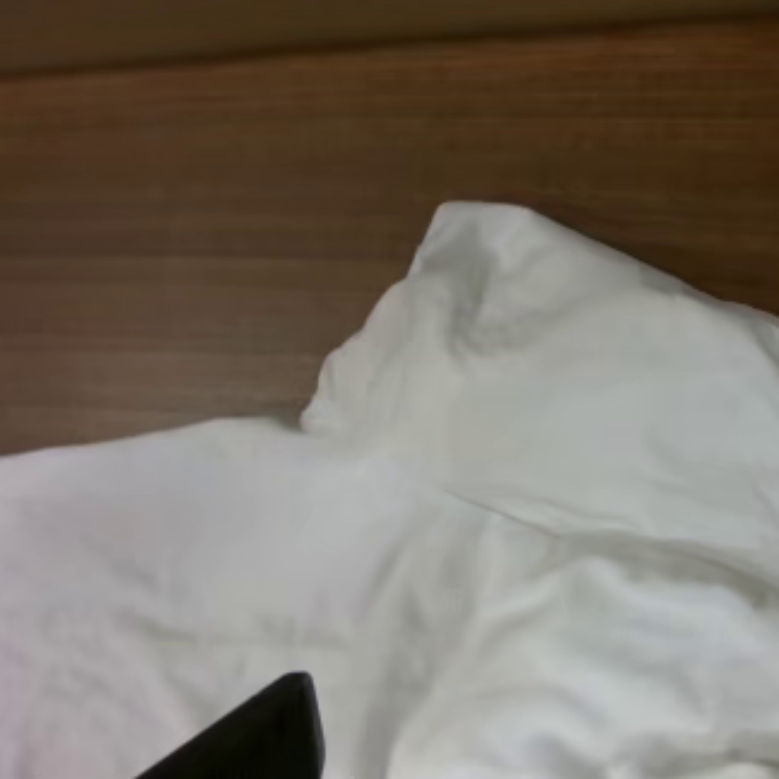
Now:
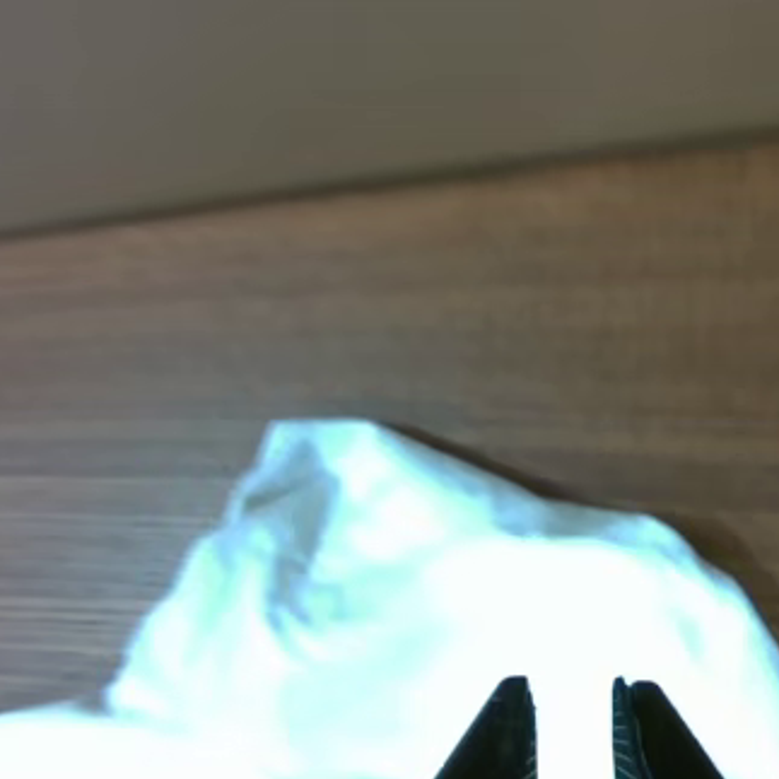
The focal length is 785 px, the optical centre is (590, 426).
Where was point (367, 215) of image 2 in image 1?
[508, 55]
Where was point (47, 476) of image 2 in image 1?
[219, 256]
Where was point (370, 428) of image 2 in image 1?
[525, 211]
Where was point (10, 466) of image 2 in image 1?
[187, 248]
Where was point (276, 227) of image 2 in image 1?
[427, 62]
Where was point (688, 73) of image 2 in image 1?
out of view
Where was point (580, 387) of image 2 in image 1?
[683, 197]
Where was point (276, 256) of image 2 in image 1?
[427, 85]
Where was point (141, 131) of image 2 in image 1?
out of view
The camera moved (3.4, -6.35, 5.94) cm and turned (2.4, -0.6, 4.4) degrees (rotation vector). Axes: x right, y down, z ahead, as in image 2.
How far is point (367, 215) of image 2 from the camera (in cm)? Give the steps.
Same point in image 1: (508, 55)
Lens distortion: small
Without the rotation = (508, 55) rotated by (-2.4, 0.6, -4.4) degrees = (491, 102)
Shift in x = 491 - 367 = 124 px
Pixels from centre = 491 - 590 = -99 px
Depth = (focal length × move right - pixels from centre × move ahead) / shift = (785 × 3.4 - (-99) × 5.94) / 124 = (2669 - (-588.06)) / 124 = 3257.06 / 124 = 26.3 cm
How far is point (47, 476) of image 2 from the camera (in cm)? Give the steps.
Same point in image 1: (219, 256)
Lens distortion: small
Without the rotation = (219, 256) rotated by (-2.4, 0.6, -4.4) degrees = (221, 319)
Shift in x = 221 - 47 = 174 px
Pixels from centre = 221 - 590 = -369 px
Depth = (focal length × move right - pixels from centre × move ahead) / shift = (785 × 3.4 - (-369) × 5.94) / 174 = (2669 - (-2191.86)) / 174 = 4860.86 / 174 = 27.9 cm
